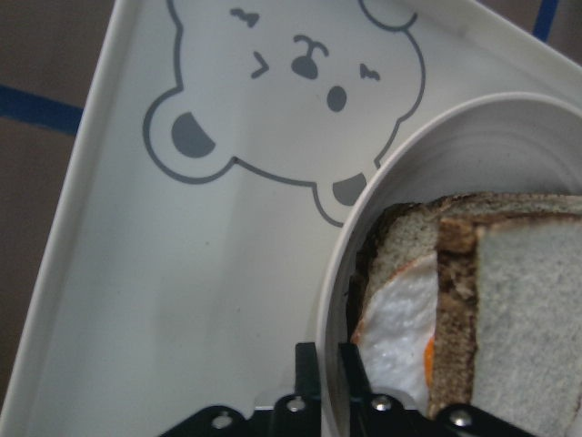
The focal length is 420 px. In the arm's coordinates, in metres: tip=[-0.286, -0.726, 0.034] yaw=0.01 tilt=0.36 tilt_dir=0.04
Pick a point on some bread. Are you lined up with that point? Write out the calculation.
Bread: at (507, 334)
Going straight down, the gripper lands at: (292, 338)
Gap right in the picture ≈ 0.066 m
Gap up in the picture ≈ 0.013 m
Picture right, in the arm's axes = (cos(yaw), sin(yaw)) = (cos(0.01), sin(0.01)) = (1.000, 0.010)
Picture up, in the arm's axes = (-sin(yaw), cos(yaw)) = (-0.010, 1.000)
Move = gap right * picture right + gap up * picture up = 0.066 * (1.000, 0.010) + 0.013 * (-0.010, 1.000) = (0.066, 0.014) m
Target = tip + move = (-0.286, -0.726) + (0.066, 0.014) = (-0.220, -0.712) m
Distance to move = sqrt(0.066^2 + 0.014^2) = 0.067 m
Lined up (within 0.02 m)? 0.067 >= 0.02, so no
